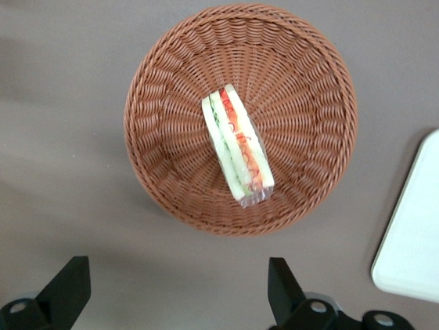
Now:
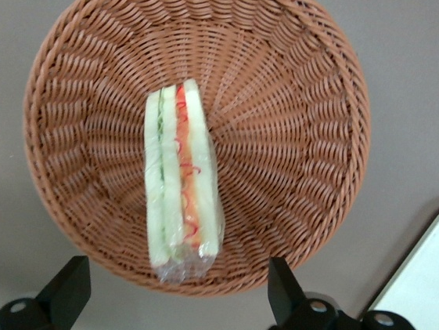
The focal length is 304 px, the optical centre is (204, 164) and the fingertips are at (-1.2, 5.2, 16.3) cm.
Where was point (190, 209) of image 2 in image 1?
[251, 162]
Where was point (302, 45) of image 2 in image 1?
[297, 46]
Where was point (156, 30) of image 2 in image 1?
[197, 57]
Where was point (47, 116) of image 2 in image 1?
[138, 128]
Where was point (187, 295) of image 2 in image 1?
[254, 234]
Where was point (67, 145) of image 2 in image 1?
[151, 146]
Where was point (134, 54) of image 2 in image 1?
[185, 76]
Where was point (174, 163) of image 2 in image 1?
[233, 137]
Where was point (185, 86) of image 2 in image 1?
[226, 89]
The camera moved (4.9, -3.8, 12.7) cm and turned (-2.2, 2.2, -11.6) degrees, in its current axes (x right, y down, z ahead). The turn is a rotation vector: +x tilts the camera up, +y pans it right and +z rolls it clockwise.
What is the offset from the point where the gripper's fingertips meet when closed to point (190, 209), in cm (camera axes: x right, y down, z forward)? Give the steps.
Same point in image 1: (251, 162)
Lens distortion: small
Without the rotation = (251, 162) rotated by (2.2, -2.2, 11.6) degrees = (240, 159)
Shift in x = 240 − 190 = 50 px
Pixels from centre = 240 − 204 = 36 px
Depth = (focal length × move right − pixels from centre × move ahead) ÷ shift = (304 × 4.9 − 36 × 12.7) ÷ 50 = (1489.6 − 457.2) ÷ 50 = 1032.4 ÷ 50 = 20.6 cm
Right of the camera = (x − centre x) × depth ÷ focal length = (190 − 204) × 20.6 ÷ 304 = -0.9 cm
Down from the camera = (y − centre y) × depth ÷ focal length = (209 − 164) × 20.6 ÷ 304 = 3.0 cm
Offset = (right, down, depth) − fingertips = (-0.9, 3.0, 20.6) − (-1.2, 5.2, 16.3) = (0.3, -2.2, 4.3) cm
Between the fingers? no
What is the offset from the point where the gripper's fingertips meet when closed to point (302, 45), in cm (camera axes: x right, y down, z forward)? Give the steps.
Same point in image 1: (297, 46)
Lens distortion: small, but the shift is too small to rely on once the turn is undone
Depth ≈ 24.6 cm
Right of the camera = (x − centre x) × depth ÷ focal length = (302 − 204) × 24.6 ÷ 304 = 7.9 cm
Down from the camera = (y − centre y) × depth ÷ focal length = (45 − 164) × 24.6 ÷ 304 = -9.6 cm
Offset = (right, down, depth) − fingertips = (7.9, -9.6, 24.6) − (-1.2, 5.2, 16.3) = (9.1, -14.8, 8.3) cm
Between the fingers? no
